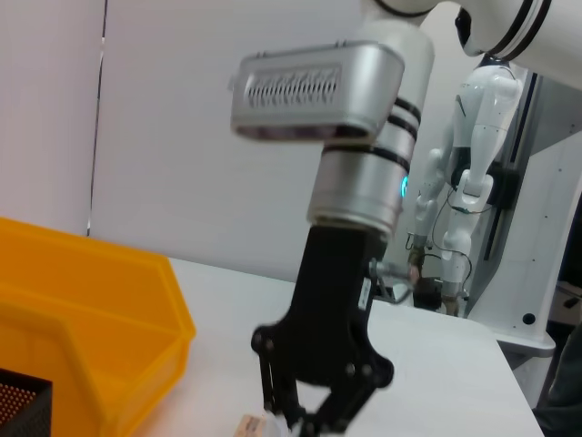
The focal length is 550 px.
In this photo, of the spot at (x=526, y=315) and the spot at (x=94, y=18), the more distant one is the spot at (x=526, y=315).
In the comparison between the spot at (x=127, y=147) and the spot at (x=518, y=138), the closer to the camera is the spot at (x=127, y=147).
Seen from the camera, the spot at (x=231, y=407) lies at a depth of 0.48 meters.
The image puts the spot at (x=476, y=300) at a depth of 1.98 meters.
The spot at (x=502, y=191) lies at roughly 1.91 meters from the camera.
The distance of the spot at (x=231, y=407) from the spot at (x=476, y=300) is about 1.66 meters.
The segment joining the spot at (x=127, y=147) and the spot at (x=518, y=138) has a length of 1.53 meters.
